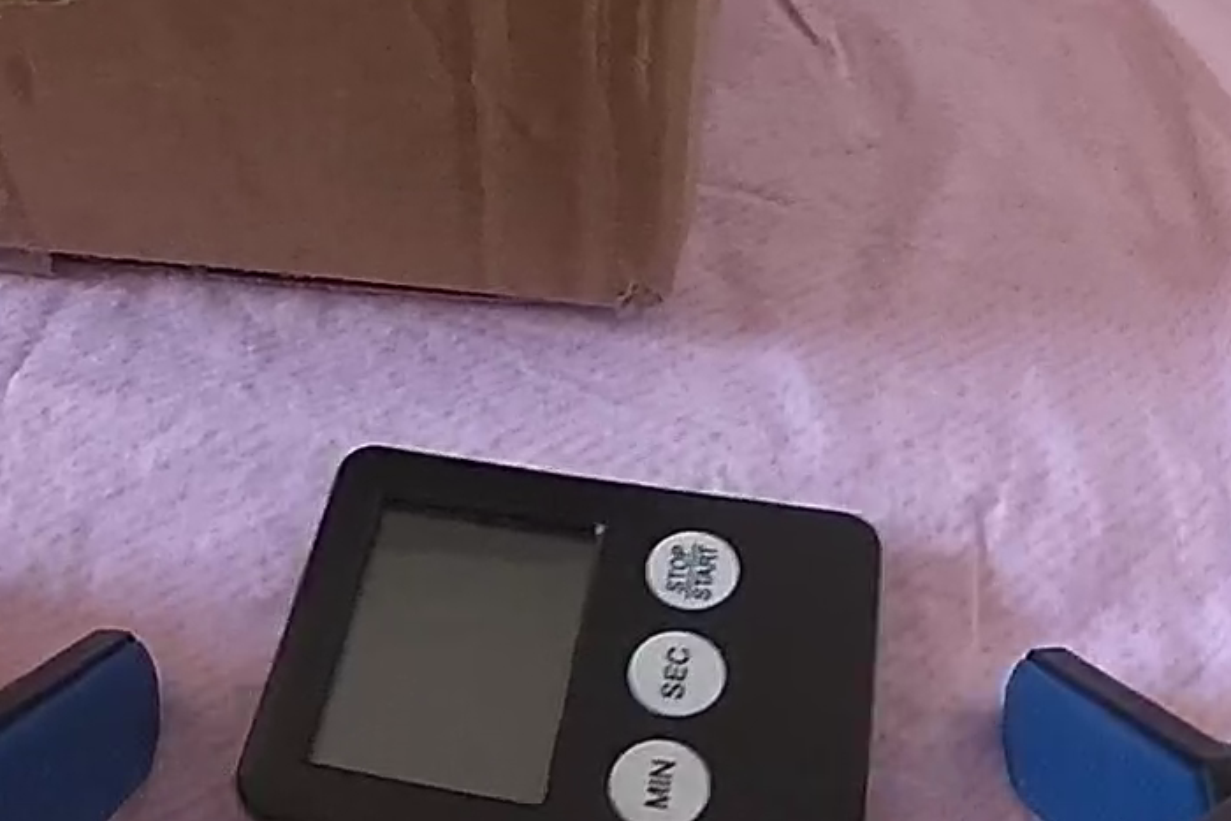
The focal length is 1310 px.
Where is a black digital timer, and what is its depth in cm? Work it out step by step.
Pixel: (526, 670)
Endpoints: (282, 638), (870, 721)
Apparent span = √((870 − 282)² + (721 − 638)²) = 594 px
Physical span ≈ 6.9 cm
Distance = focal length × physical span ÷ apparent span = 1310 × 6.9 ÷ 594 = 15.2 cm
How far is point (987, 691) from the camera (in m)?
0.152
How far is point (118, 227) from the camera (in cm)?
18.5
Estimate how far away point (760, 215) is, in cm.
20.8
